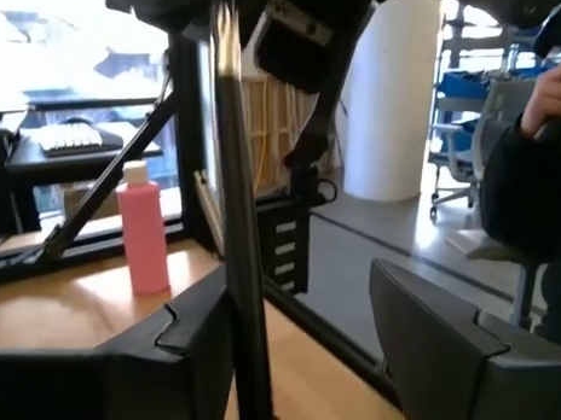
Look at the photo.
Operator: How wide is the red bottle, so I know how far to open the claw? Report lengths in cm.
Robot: 4.7
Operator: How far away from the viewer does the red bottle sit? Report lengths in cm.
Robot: 46.1
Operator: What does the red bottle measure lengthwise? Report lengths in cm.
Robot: 16.5
